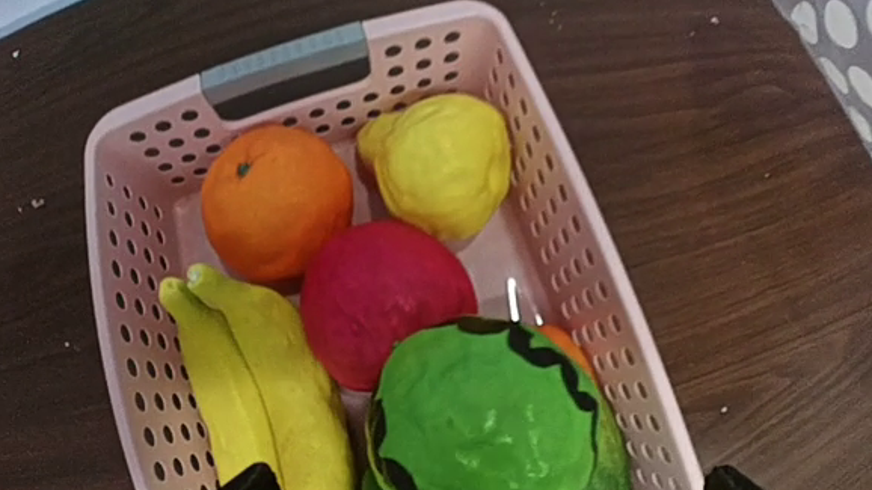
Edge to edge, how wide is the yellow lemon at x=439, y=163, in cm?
6.7 centimeters
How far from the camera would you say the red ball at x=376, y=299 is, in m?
0.192 meters
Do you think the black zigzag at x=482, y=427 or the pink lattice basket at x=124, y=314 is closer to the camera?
the black zigzag
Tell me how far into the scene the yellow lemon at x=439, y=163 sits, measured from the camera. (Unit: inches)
8.6 inches
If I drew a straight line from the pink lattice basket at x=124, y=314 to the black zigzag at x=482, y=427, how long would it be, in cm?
16.3 centimeters
